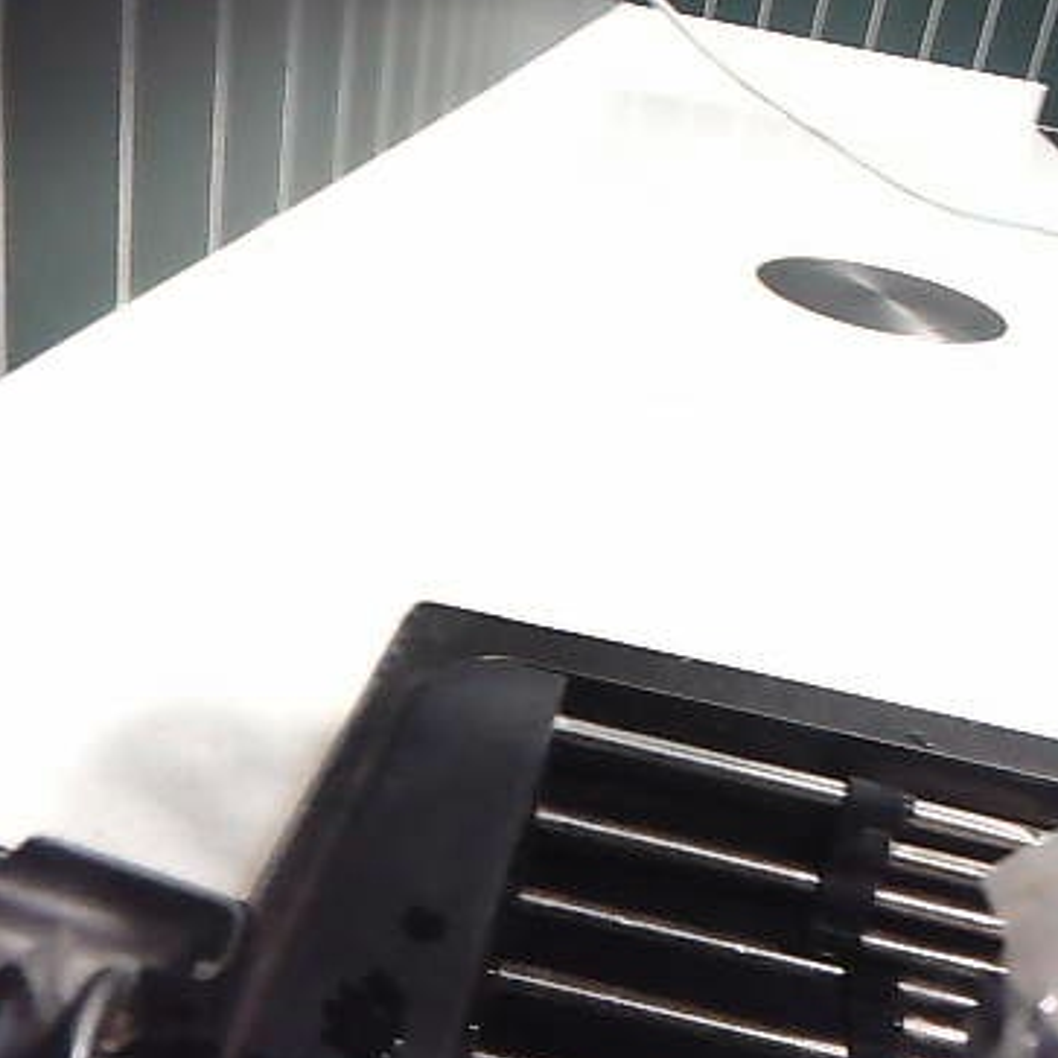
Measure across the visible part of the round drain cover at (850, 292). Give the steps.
Actual size ≈ 16.4 cm
Edges: (759, 269), (1005, 331)
Apparent size = √((1005 − 759)² + (331 − 269)²) = 254 px
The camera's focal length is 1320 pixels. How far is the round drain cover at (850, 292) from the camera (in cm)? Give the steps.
Distance = focal length × actual size ÷ apparent size = 1320 × 16.4 ÷ 254 = 85.2 cm
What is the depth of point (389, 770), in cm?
33.0
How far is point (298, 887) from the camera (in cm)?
29.0
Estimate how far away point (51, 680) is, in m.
0.35
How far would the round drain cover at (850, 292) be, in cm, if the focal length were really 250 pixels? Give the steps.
Distance = focal length × actual size ÷ apparent size = 250 × 16.4 ÷ 254 = 16.1 cm
